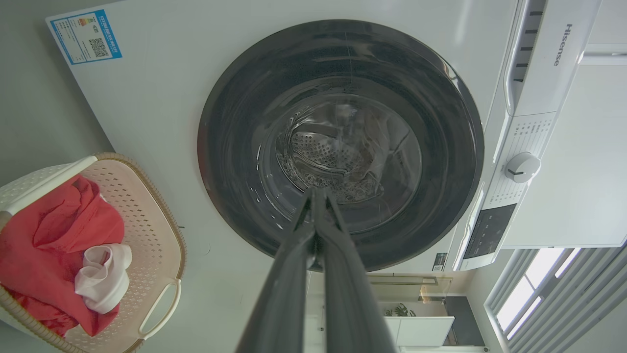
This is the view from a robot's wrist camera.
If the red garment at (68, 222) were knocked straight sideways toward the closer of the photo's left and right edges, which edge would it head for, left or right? left
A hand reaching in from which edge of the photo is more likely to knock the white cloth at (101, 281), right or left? left
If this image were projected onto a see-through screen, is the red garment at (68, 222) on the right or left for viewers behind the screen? right
